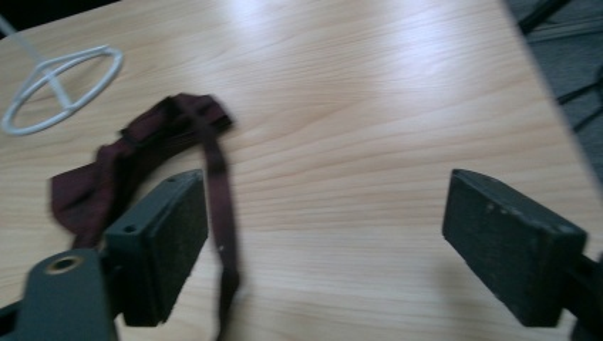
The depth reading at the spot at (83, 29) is 468mm.
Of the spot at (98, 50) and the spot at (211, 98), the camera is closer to the spot at (211, 98).
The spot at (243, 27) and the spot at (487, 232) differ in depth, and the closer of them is the spot at (487, 232).
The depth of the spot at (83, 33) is 453mm.
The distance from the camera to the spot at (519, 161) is 132mm.
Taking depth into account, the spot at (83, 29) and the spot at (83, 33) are 22mm apart.
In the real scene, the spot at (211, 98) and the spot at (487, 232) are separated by 184mm, point to point.
